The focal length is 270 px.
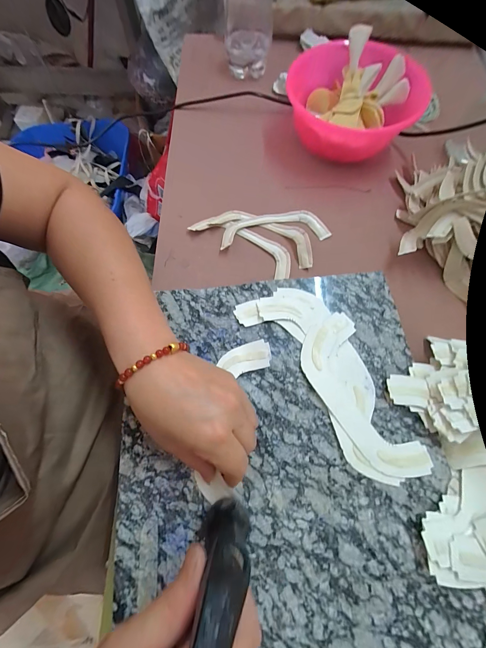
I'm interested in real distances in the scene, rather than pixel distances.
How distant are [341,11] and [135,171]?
3.372 feet

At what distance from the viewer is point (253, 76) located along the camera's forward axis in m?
0.500

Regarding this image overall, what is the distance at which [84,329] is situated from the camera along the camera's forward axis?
13.15 inches

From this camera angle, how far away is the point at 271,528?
0.768 feet

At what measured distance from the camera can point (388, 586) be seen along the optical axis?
22.1 centimetres

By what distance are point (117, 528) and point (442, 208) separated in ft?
1.556

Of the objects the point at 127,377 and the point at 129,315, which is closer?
the point at 127,377

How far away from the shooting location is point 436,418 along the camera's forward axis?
0.826 feet

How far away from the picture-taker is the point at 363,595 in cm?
21.9

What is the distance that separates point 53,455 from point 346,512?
0.278 metres

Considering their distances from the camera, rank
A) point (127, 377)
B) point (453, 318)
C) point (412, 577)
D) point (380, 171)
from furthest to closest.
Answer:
point (380, 171) → point (453, 318) → point (412, 577) → point (127, 377)

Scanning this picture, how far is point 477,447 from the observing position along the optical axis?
24.3 centimetres

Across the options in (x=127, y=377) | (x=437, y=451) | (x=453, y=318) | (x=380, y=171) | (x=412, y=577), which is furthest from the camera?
(x=380, y=171)

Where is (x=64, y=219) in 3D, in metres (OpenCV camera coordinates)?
(-0.159, -0.093, 0.239)

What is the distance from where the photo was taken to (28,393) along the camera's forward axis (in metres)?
0.209

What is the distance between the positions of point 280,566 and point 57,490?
0.711ft

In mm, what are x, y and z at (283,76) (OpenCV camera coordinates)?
(71, -434, 473)

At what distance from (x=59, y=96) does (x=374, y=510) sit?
202.9cm

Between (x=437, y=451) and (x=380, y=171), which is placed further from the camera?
(x=380, y=171)

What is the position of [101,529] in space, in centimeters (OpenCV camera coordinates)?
(-15.2, 22.1, 29.0)

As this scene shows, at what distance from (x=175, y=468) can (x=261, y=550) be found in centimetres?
10.0

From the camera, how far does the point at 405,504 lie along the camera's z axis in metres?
0.241

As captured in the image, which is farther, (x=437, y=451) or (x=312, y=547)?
(x=437, y=451)
